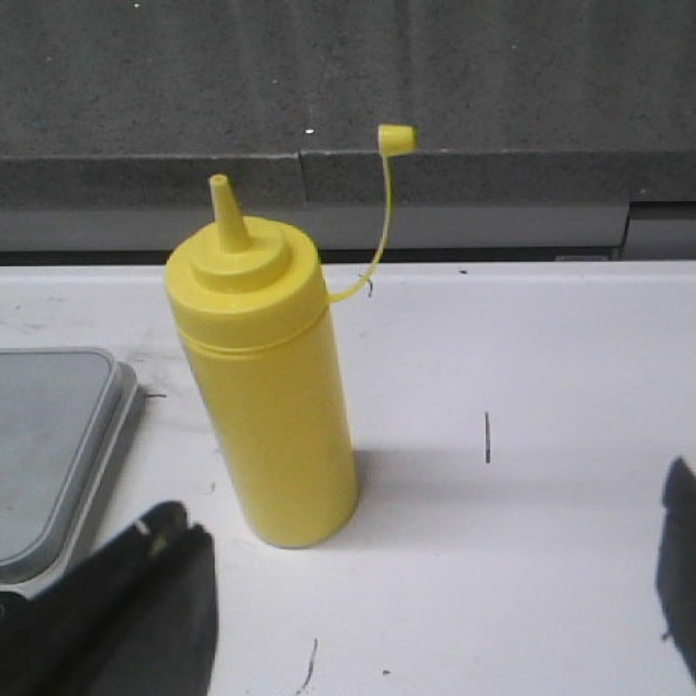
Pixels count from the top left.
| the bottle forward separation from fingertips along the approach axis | 16.8 centimeters |
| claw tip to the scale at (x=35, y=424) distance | 35.7 centimeters |
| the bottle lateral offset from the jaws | 6.6 centimeters left |
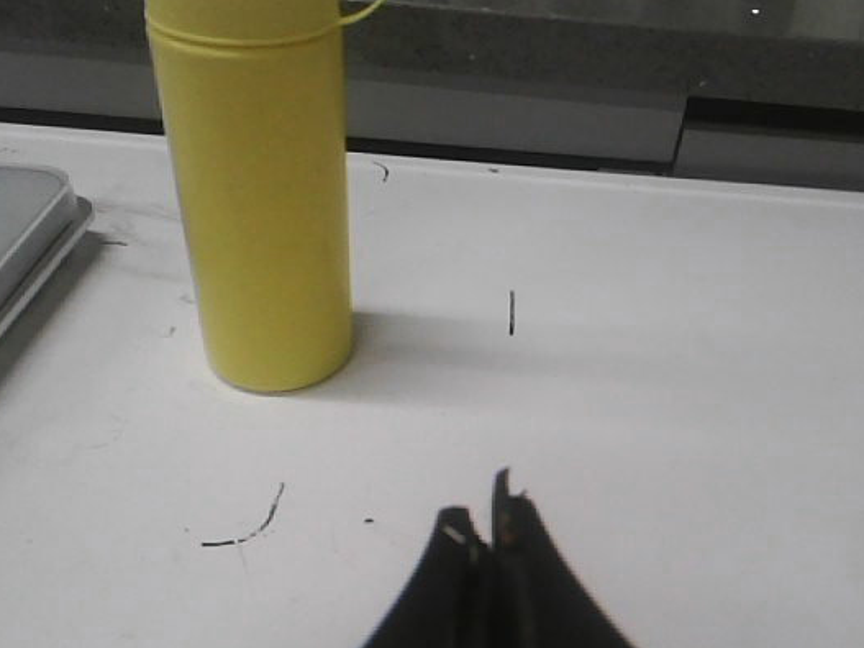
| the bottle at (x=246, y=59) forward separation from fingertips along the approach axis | 16.7 centimeters |
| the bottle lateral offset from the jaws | 7.4 centimeters left |
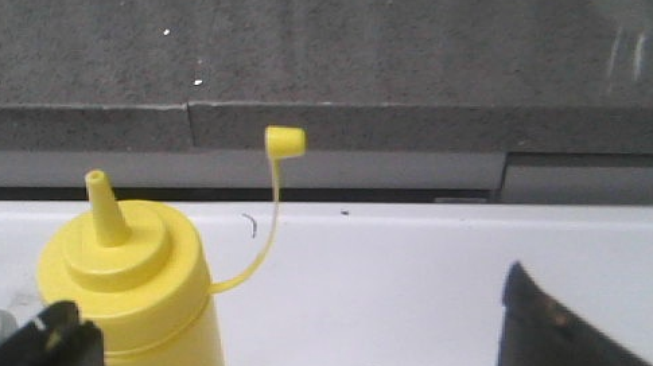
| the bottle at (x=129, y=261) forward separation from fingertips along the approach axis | 10.6 centimeters |
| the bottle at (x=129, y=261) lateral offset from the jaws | 5.7 centimeters left |
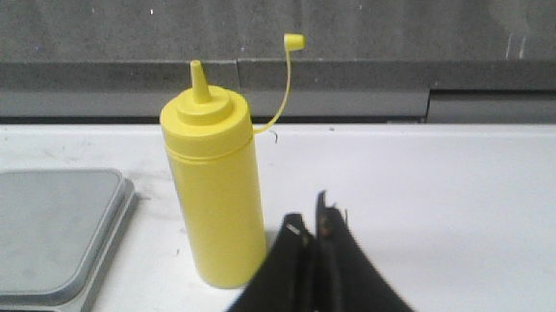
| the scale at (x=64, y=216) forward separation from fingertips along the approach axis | 26.4 centimeters |
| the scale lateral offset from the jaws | 21.6 centimeters left |
